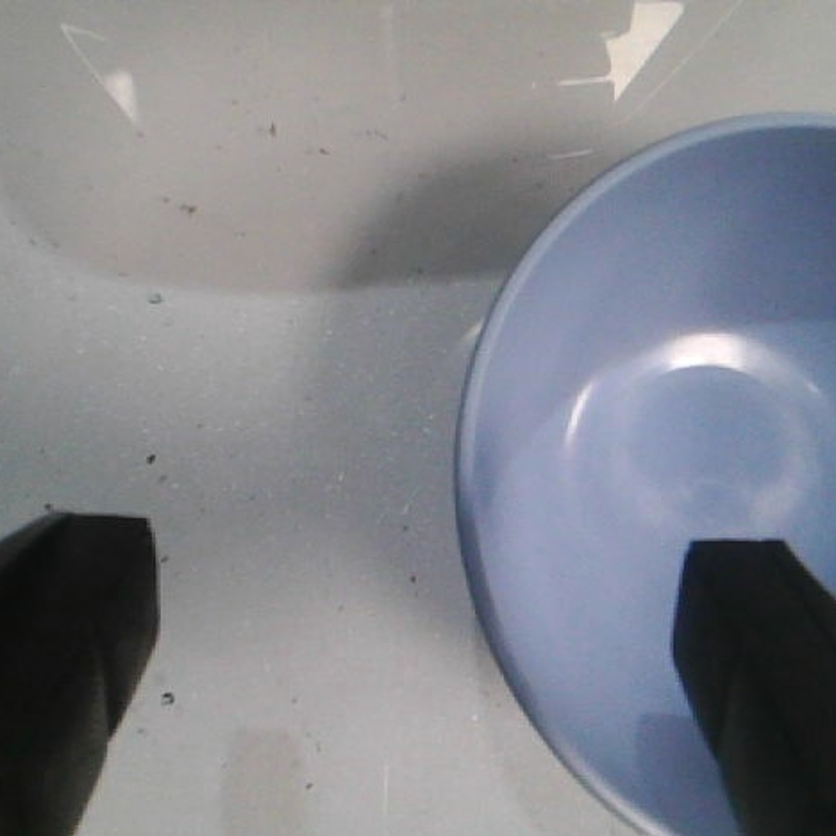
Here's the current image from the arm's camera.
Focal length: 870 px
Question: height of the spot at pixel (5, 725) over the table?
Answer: 12.9 cm.

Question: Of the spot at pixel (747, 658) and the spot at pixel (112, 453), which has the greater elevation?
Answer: The spot at pixel (747, 658).

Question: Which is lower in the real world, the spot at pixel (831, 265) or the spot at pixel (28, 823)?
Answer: The spot at pixel (831, 265).

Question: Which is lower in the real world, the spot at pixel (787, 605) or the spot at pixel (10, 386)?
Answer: The spot at pixel (10, 386).

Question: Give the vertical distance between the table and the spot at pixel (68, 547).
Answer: 10.7 cm.

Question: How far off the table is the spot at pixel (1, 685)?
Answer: 12.5 cm.

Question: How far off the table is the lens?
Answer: 20.7 cm.

